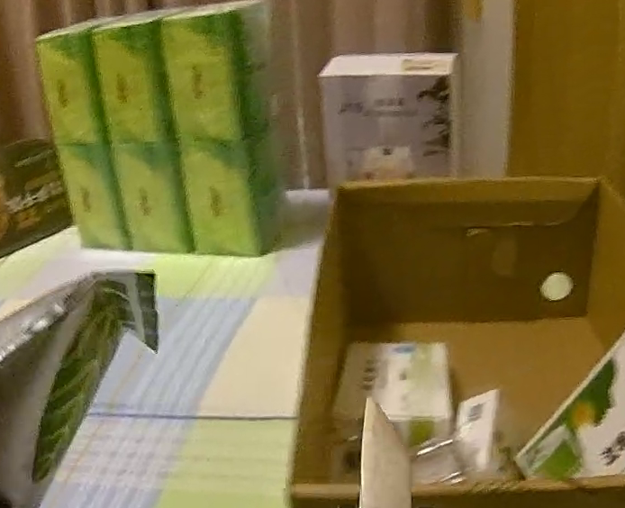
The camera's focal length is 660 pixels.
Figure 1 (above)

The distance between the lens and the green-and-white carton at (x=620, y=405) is 310 millimetres.
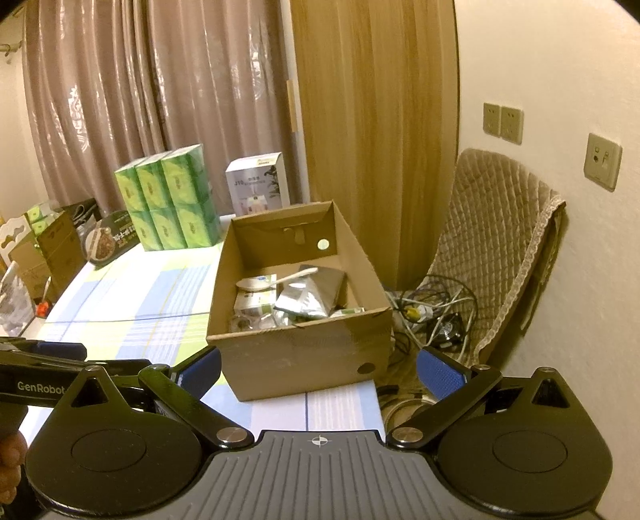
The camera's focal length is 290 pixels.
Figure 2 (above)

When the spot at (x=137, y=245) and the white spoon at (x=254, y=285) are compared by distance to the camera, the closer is the white spoon at (x=254, y=285).
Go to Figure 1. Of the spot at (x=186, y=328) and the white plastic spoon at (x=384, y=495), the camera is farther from the spot at (x=186, y=328).
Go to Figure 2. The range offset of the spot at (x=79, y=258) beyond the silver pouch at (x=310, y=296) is 844 millimetres.
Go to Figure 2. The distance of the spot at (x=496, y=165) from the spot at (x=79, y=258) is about 1929 millimetres.
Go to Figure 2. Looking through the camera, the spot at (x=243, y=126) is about 1457 millimetres away.
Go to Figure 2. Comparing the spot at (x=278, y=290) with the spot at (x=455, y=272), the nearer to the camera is the spot at (x=278, y=290).
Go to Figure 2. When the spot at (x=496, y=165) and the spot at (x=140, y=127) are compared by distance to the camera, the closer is the spot at (x=496, y=165).
